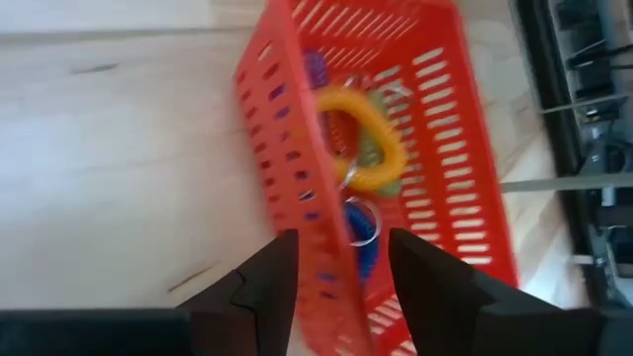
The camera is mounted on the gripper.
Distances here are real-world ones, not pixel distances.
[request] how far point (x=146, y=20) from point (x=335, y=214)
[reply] 10.0 cm
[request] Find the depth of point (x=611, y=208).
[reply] 39.7 cm
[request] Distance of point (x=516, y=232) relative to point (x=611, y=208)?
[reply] 19.1 cm
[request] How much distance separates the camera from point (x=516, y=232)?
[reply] 31.5 cm
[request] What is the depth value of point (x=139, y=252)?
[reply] 10.8 cm
